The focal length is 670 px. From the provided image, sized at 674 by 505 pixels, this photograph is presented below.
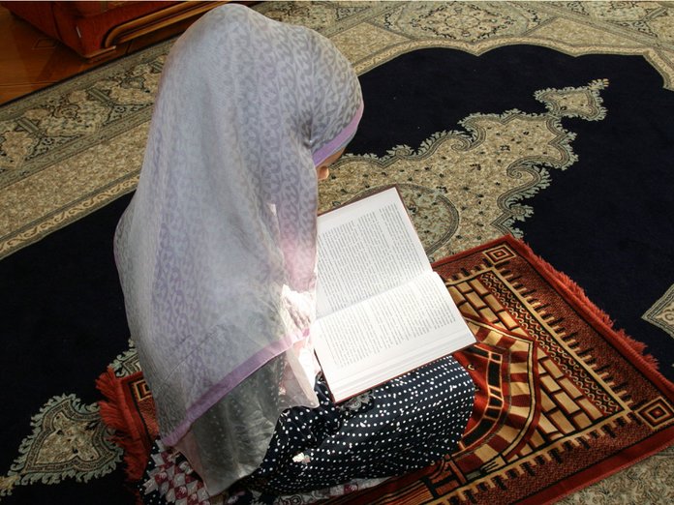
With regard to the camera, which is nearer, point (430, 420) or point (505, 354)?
point (430, 420)

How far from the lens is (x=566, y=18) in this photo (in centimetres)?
288

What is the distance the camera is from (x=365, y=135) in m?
2.28

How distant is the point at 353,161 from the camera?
7.11 feet

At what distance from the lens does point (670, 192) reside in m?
1.98

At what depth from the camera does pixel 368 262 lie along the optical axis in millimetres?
1164

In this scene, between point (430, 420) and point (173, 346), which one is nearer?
point (173, 346)

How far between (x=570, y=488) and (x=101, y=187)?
1611 millimetres

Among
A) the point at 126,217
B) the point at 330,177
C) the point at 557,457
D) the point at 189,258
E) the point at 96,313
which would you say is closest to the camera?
the point at 189,258

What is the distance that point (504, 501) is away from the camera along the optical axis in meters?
1.26

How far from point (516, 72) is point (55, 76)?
72.2 inches

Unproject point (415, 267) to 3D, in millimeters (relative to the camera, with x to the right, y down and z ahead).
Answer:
(138, 26, 1171)

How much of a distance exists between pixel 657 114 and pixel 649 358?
1.14 meters

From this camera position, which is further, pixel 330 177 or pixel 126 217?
pixel 330 177

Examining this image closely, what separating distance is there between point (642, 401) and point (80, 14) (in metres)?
2.41

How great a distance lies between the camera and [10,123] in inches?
96.4

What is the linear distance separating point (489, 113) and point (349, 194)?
0.67 meters

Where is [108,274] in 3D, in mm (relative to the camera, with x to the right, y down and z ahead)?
(-623, 60, 1828)

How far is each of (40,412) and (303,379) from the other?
789 millimetres

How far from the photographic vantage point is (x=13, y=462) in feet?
4.58

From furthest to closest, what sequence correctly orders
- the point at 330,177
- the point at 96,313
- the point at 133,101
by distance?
the point at 133,101 → the point at 330,177 → the point at 96,313

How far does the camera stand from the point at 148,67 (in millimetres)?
2719

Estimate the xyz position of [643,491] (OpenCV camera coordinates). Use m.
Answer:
(0.59, 0.46, 1.28)
